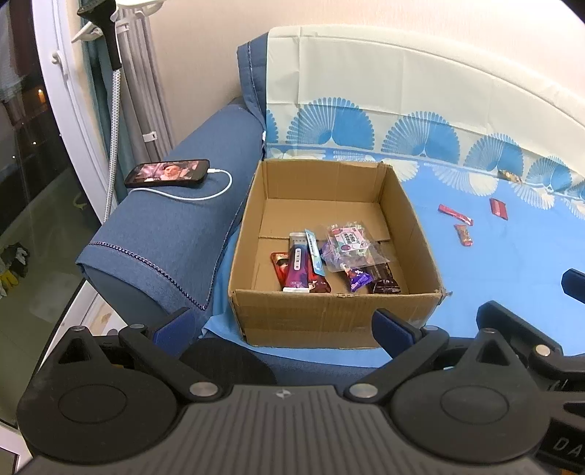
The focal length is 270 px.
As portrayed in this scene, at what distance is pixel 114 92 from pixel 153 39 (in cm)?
42.0

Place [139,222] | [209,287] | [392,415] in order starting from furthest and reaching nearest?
1. [209,287]
2. [139,222]
3. [392,415]

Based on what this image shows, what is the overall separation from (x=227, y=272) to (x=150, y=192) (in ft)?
0.656

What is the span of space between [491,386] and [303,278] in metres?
0.376

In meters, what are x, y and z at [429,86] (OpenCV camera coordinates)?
(0.431, -0.472, 0.628)

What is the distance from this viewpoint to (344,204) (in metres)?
0.601

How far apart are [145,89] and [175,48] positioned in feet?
0.676

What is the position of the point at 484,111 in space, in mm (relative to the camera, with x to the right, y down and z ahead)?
(637, -424, 619)

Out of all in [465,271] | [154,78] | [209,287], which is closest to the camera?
[209,287]

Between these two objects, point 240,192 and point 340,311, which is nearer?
point 340,311

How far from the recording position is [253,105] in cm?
74.2

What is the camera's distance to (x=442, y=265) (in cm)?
49.6

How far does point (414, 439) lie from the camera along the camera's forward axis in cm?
3.9

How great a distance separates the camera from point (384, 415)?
0.161ft

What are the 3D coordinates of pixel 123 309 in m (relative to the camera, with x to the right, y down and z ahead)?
(-0.263, 0.106, 0.375)

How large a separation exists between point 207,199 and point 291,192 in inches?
9.03

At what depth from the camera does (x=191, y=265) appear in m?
0.394

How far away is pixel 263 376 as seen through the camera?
1.225 feet

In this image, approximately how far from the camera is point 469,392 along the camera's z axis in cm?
5.0

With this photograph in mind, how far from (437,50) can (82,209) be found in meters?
1.485

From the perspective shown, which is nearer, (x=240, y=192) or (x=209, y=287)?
(x=209, y=287)

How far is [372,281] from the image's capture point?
0.424 metres

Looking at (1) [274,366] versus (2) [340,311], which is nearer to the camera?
(2) [340,311]
